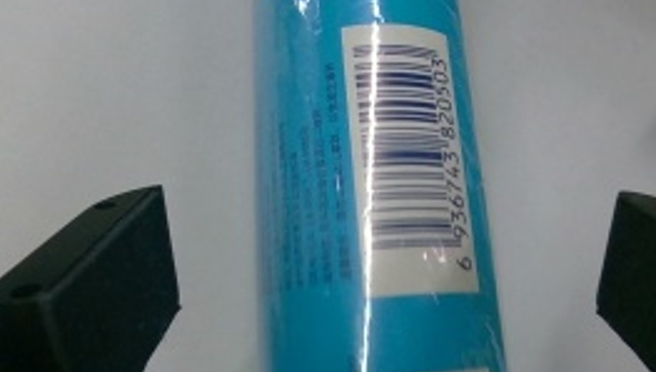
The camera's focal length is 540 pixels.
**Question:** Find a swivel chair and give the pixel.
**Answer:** I'd need a view that shows the swivel chair, and this one doesn't.

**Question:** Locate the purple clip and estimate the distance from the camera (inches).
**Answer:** I can't see the purple clip here.

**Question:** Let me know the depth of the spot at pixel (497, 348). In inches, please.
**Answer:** 4 inches.

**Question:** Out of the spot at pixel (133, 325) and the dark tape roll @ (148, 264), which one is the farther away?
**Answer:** I can't see the dark tape roll here.

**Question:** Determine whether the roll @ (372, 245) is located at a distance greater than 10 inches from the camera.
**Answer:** No.

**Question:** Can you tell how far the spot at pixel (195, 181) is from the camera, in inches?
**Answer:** 7 inches.

